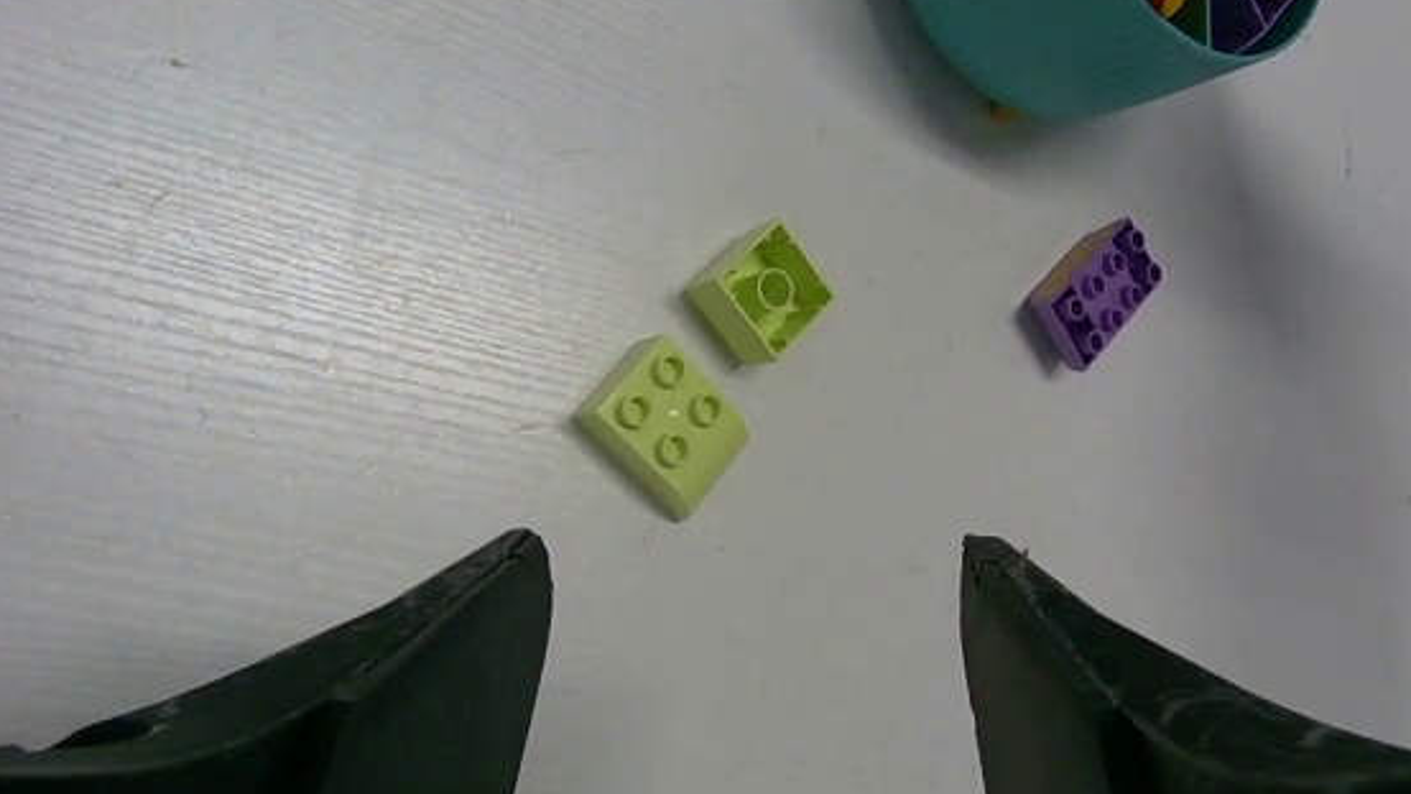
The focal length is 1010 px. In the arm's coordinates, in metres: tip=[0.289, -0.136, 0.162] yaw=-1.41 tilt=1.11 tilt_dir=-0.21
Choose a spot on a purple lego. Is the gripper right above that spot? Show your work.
Purple lego: pixel (1108, 274)
Where the gripper would land: (451, 550)
Gap right in the picture ≈ 0.243 m
Gap up in the picture ≈ 0.109 m
Picture right, in the arm's axes = (cos(yaw), sin(yaw)) = (cos(-1.41), sin(-1.41)) = (0.160, -0.987)
Picture up, in the arm's axes = (-sin(yaw), cos(yaw)) = (0.987, 0.160)
Move = gap right * picture right + gap up * picture up = 0.243 * (0.160, -0.987) + 0.109 * (0.987, 0.160) = (0.146, -0.222) m
Goal = tip + move = (0.289, -0.136) + (0.146, -0.222) = (0.435, -0.358) m
Distance to move = sqrt(0.146^2 + (-0.222)^2) = 0.266 m
Lined up (within 0.02 m)? 0.266 >= 0.02, so no
